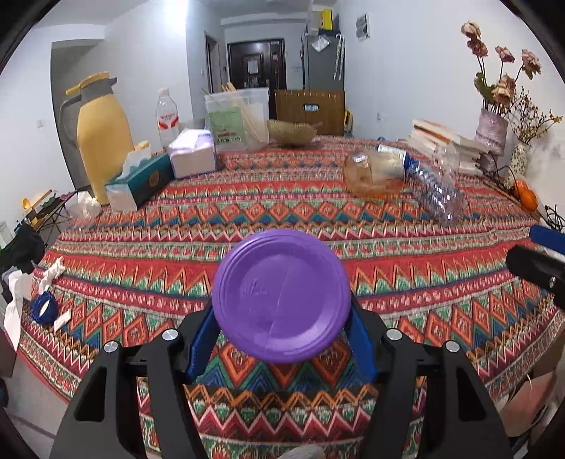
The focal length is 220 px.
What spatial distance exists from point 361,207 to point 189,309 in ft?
0.887

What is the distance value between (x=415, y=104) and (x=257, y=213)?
1468 mm

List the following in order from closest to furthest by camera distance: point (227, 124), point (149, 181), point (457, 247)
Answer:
point (457, 247), point (149, 181), point (227, 124)

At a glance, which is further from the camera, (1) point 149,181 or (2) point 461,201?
(1) point 149,181

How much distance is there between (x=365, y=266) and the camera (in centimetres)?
22.0

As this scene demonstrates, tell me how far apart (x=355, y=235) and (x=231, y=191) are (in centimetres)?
22.3

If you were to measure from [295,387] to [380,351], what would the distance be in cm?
9.6

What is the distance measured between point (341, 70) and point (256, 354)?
3279 millimetres

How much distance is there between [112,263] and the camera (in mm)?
233

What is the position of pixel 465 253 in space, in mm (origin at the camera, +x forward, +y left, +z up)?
(219, -257, -22)

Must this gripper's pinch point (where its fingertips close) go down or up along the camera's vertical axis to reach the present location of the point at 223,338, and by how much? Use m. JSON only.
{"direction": "down", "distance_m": 0.049}

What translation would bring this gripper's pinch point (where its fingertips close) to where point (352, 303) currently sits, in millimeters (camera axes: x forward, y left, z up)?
(-36, -34, 4)

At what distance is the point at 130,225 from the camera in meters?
0.301

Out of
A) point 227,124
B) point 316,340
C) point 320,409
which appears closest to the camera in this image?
point 316,340

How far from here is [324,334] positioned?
8.3 centimetres

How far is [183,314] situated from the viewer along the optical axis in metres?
0.180

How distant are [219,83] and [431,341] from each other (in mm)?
4355

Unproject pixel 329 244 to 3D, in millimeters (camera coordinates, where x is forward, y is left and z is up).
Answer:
(250, -57, -8)

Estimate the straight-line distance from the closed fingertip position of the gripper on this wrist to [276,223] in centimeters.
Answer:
16.6

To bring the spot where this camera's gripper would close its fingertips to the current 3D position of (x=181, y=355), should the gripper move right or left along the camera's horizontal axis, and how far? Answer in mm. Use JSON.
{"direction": "left", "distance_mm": 36}

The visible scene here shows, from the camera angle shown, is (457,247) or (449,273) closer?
(449,273)

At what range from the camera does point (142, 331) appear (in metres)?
0.163

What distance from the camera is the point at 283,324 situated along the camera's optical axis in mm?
87

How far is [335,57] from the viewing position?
211.1cm

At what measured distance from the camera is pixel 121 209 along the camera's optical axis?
341 millimetres

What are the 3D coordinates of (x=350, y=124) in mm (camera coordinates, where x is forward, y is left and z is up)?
(2378, -887, 1420)
